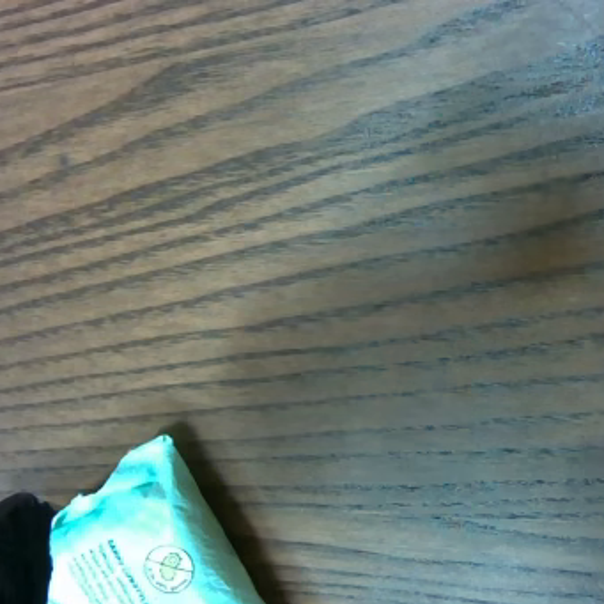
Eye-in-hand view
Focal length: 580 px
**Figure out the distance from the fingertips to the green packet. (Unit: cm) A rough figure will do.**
8 centimeters

